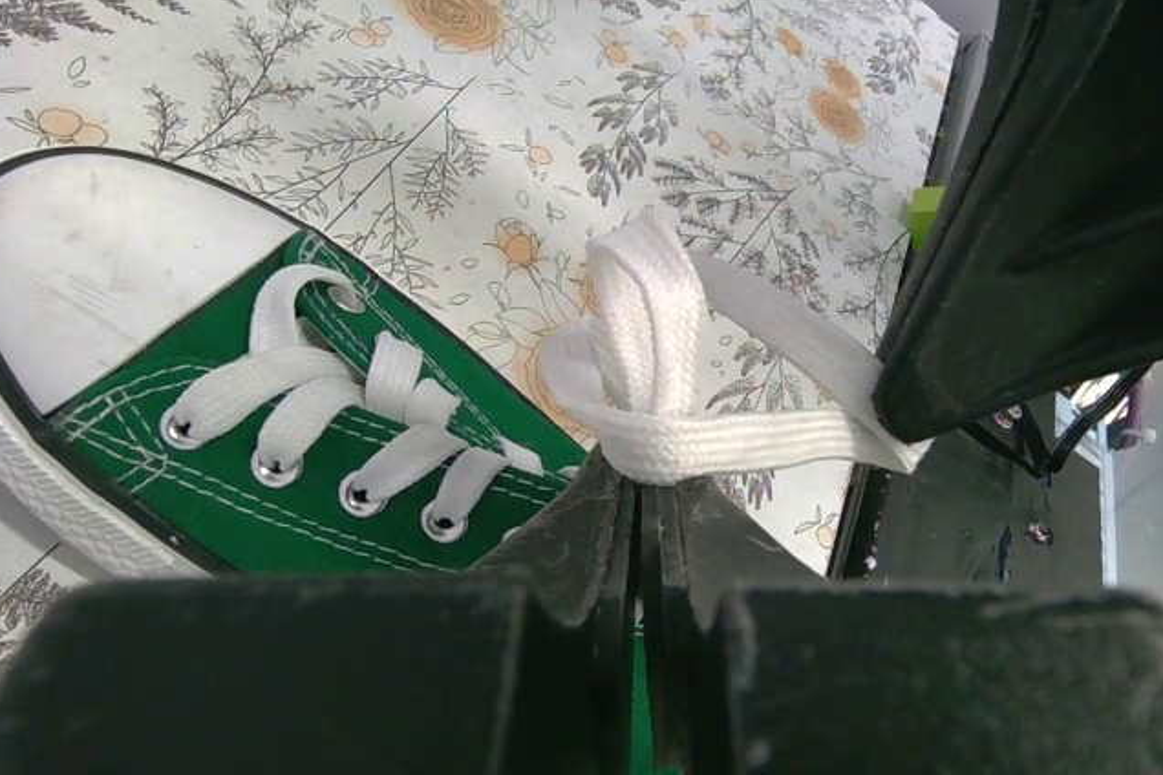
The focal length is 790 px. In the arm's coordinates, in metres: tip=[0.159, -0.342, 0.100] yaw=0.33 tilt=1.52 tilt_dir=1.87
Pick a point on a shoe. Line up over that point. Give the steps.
Shoe: at (214, 399)
Going straight down, the gripper lands at: (491, 586)
Gap right in the image ~ -0.076 m
Gap up in the image ~ 0.008 m
Image right, in the arm's axes = (cos(yaw), sin(yaw)) = (cos(0.33), sin(0.33)) = (0.946, 0.324)
Image up, in the arm's axes = (-sin(yaw), cos(yaw)) = (-0.324, 0.946)
Move = gap right * image right + gap up * image up = -0.076 * (0.946, 0.324) + 0.008 * (-0.324, 0.946) = (-0.074, -0.017) m
Goal = tip + move = (0.159, -0.342) + (-0.074, -0.017) = (0.085, -0.359) m
Distance to move = sqrt((-0.074)**2 + (-0.017)**2) = 0.076 m
Lined up before the move (within 0.02 m)? 0.076 >= 0.02, so no
